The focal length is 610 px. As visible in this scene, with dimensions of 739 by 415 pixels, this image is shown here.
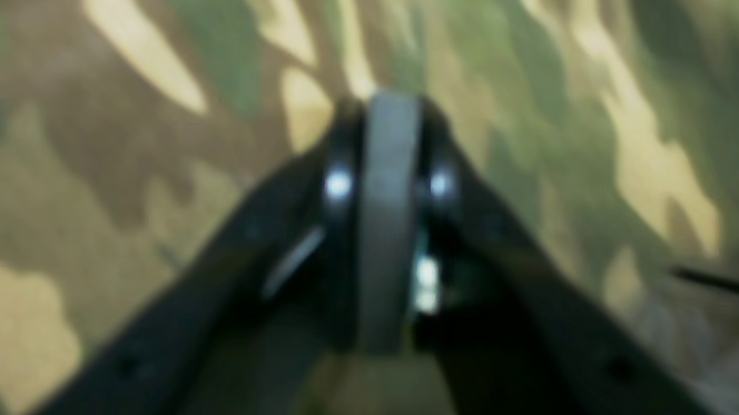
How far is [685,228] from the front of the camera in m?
0.16

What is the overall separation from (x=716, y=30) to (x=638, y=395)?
12.6 cm

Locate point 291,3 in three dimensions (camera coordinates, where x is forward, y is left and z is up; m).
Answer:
(0.134, 0.018, 0.046)

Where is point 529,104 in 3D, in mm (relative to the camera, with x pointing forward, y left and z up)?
(149, -40, 26)

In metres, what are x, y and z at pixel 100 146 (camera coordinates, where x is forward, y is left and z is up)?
(0.124, 0.055, 0.013)

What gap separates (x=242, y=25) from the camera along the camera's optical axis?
0.13 metres

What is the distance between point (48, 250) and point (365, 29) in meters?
0.08

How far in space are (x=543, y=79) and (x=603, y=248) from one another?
0.05 metres

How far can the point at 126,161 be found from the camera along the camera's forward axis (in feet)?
0.41

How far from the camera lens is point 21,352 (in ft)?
0.41

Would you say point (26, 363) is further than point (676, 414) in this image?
Yes

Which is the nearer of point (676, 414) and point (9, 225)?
point (676, 414)

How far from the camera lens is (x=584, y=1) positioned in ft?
0.48

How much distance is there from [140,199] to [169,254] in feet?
0.04

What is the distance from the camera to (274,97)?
13.6cm

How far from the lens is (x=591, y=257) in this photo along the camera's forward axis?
6.30 inches

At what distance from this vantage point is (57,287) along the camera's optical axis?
12.5 cm

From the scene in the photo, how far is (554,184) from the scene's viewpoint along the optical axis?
0.504ft

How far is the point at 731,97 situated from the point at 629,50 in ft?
0.10

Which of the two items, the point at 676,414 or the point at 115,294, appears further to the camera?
the point at 115,294
